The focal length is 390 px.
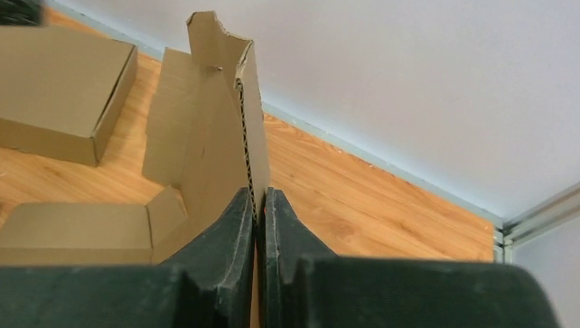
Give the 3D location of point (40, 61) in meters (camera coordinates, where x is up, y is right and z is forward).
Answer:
(0.138, -0.338, 0.492)

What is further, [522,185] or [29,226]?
[522,185]

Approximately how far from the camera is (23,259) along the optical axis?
415 mm

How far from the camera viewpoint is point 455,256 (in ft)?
2.014

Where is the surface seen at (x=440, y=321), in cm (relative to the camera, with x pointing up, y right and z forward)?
(-1.3, 1.2, 3.2)

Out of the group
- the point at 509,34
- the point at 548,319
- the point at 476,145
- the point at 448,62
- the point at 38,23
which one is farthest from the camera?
the point at 476,145

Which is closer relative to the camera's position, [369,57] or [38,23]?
[38,23]

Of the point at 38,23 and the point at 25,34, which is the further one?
the point at 25,34

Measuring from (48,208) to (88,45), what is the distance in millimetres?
240

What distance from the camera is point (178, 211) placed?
1.594 feet

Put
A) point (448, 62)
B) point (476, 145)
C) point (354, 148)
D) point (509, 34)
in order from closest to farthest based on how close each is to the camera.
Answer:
1. point (509, 34)
2. point (448, 62)
3. point (476, 145)
4. point (354, 148)

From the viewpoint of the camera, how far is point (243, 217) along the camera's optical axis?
111 millimetres

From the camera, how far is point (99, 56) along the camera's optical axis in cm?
52.9

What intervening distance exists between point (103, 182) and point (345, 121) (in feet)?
1.283

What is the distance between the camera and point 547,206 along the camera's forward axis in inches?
25.47

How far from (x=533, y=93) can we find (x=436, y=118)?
0.125 m

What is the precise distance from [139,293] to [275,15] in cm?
57.1

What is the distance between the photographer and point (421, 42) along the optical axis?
1.710 ft

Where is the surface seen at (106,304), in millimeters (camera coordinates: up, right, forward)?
(-12, -15, 31)

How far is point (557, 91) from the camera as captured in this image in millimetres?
514

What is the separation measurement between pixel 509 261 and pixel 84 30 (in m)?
0.815

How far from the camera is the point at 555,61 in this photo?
0.488m

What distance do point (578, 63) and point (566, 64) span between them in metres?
0.011
